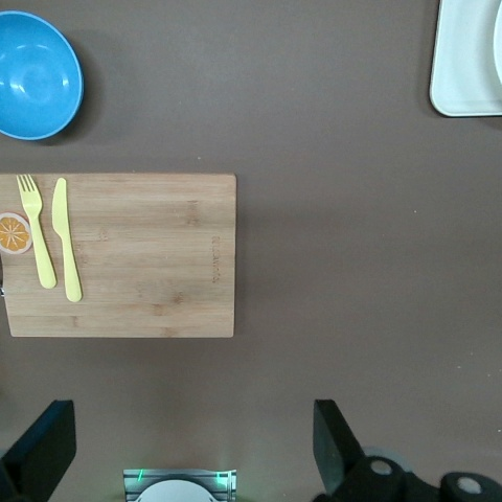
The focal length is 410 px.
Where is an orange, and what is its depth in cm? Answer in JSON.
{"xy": [9, 229], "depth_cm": 54.2}
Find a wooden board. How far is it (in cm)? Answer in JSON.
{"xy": [153, 235], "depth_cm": 55.3}
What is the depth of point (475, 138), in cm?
53.2
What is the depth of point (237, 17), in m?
0.49
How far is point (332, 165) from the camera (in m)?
0.54
